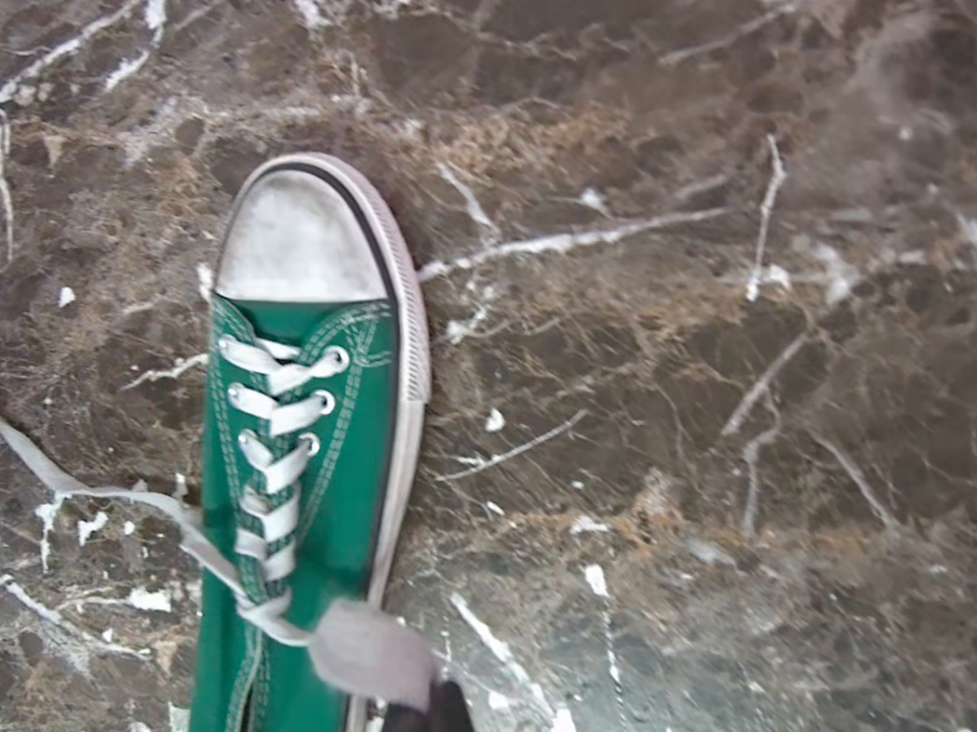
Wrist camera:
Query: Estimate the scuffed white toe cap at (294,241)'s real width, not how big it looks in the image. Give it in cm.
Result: 5.7
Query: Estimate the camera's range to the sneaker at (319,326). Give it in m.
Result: 0.233
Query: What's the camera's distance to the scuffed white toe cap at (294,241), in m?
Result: 0.236
